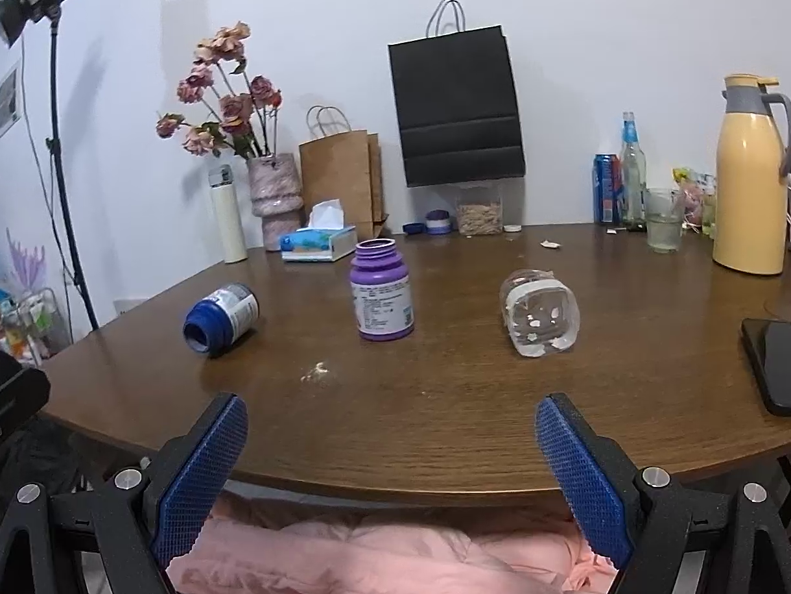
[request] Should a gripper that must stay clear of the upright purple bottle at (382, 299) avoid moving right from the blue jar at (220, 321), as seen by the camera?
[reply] yes
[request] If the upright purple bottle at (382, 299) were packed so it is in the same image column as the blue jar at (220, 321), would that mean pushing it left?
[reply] yes
